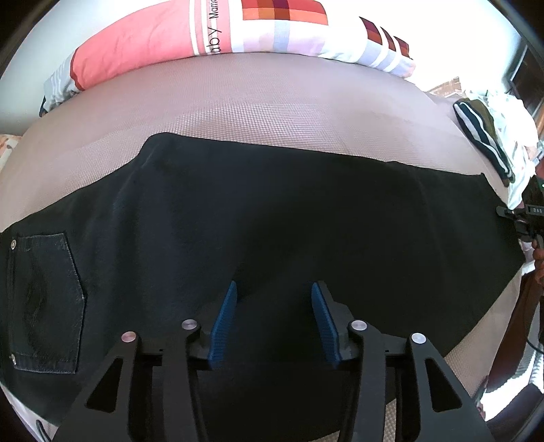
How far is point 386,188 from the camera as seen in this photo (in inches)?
6.97

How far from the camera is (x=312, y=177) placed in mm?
165

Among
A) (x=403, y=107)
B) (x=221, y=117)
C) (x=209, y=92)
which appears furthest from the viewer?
(x=403, y=107)

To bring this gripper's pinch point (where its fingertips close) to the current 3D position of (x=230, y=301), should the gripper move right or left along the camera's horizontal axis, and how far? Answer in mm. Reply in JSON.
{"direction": "left", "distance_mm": 22}

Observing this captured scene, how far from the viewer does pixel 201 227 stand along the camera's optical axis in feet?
0.454

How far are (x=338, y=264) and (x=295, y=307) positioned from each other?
42mm

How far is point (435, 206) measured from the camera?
0.594 feet

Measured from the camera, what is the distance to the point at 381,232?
0.155 m

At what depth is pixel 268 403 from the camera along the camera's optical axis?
0.304ft

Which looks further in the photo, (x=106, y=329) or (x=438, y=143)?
(x=438, y=143)

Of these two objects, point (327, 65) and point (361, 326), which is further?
point (327, 65)

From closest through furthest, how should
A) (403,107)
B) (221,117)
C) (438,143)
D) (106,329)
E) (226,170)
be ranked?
1. (106,329)
2. (226,170)
3. (221,117)
4. (438,143)
5. (403,107)

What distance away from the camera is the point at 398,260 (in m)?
0.146

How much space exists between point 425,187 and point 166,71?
1.470ft

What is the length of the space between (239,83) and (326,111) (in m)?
0.130

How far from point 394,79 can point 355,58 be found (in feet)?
0.469

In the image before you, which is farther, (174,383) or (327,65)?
(327,65)

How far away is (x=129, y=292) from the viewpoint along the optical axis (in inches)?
4.39

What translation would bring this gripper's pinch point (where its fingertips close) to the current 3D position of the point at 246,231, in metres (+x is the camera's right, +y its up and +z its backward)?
(-0.017, 0.034, -0.010)

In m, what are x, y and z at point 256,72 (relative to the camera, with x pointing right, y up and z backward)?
(-0.026, 0.256, -0.269)

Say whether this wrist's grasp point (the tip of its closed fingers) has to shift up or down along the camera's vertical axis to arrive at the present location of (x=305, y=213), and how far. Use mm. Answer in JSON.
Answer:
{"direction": "up", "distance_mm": 47}

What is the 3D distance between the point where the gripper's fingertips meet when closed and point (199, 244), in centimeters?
5.5

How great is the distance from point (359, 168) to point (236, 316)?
160 mm

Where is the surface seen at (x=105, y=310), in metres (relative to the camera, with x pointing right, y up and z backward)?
(-0.116, -0.056, -0.102)

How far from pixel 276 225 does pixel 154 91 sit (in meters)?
0.289

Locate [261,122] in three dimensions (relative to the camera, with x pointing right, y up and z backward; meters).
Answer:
(-0.012, 0.116, -0.205)

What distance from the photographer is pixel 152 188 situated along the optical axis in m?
0.143
